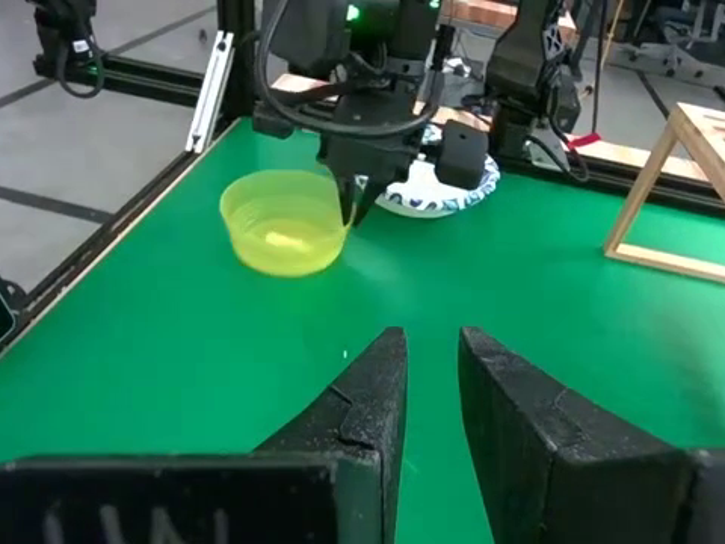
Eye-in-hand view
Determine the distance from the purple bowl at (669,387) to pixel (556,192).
I can't tell, because I don't see any purple bowl.
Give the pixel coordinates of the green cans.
The camera can't see the green cans from here.
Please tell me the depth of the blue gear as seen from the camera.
I can't see the blue gear here.
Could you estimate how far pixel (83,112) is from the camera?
It's roughly 268.8 cm from the lens.
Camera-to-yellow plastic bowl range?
I'd estimate 49.0 cm.
